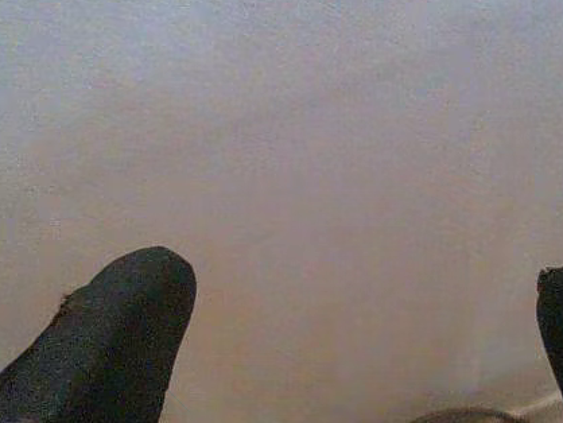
Q1. What depth does the camera see the point at column 434, row 402 at?
A: 58.4 centimetres B: 29.6 centimetres C: 15.0 centimetres D: 7.6 centimetres
A1. A

Q2. What depth does the camera see the point at column 154, row 406 at?
A: 8.2 centimetres B: 4.5 centimetres
A2. A

Q3. What depth does the camera see the point at column 127, row 214 at?
A: 29.0 centimetres B: 18.1 centimetres
A3. A

Q4. What depth does the camera see the point at column 336, row 392 at?
A: 17.4 centimetres B: 51.2 centimetres C: 24.9 centimetres D: 35.7 centimetres
A4. B

